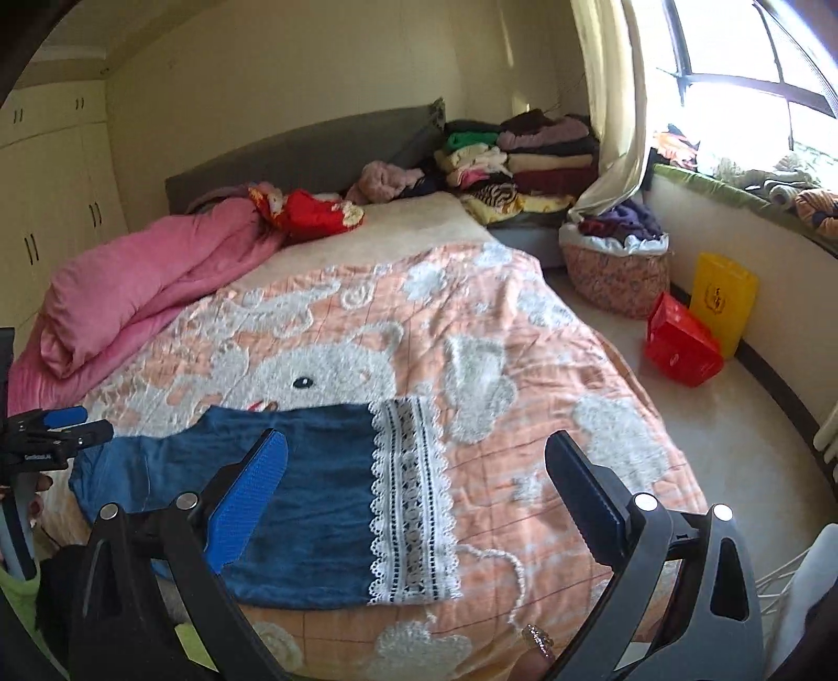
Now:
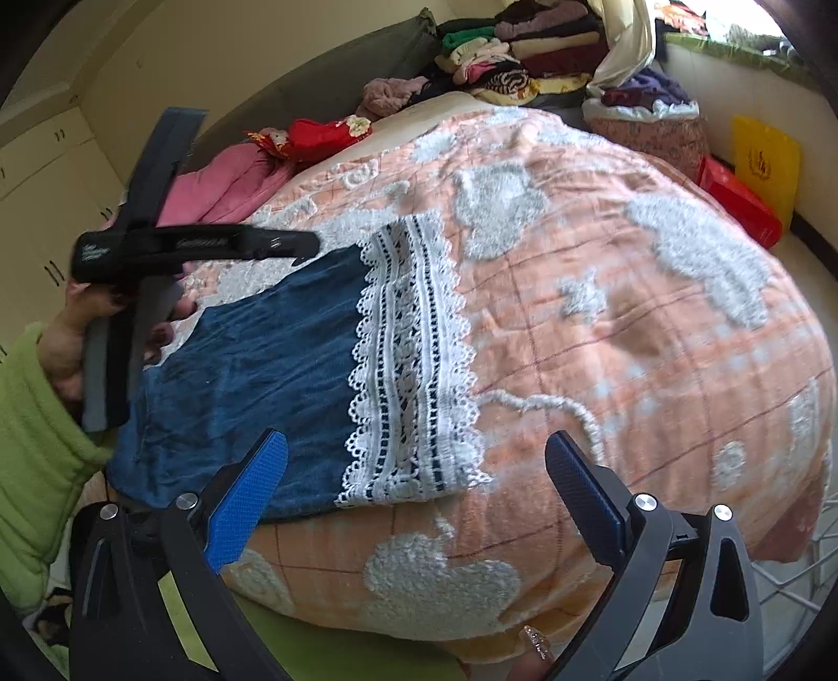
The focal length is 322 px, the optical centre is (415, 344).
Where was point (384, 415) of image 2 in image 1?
[395, 553]
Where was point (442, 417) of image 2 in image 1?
[438, 562]
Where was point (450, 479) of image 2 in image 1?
[442, 595]
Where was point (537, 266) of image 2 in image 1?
[501, 458]
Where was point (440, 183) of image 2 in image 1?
[432, 345]
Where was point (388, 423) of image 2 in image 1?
[398, 558]
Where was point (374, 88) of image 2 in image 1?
[372, 171]
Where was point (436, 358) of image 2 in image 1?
[432, 523]
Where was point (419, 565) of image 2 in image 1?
[413, 637]
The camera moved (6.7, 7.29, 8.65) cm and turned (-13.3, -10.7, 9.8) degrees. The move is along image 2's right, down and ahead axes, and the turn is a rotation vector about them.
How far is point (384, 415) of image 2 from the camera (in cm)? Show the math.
Match in image 1: (395, 553)
Lens distortion: too large to triangulate
Estimated depth ≈ 15.7 cm
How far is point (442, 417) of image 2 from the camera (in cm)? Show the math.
Match in image 1: (438, 562)
Lens distortion: too large to triangulate
Estimated depth ≈ 13.5 cm
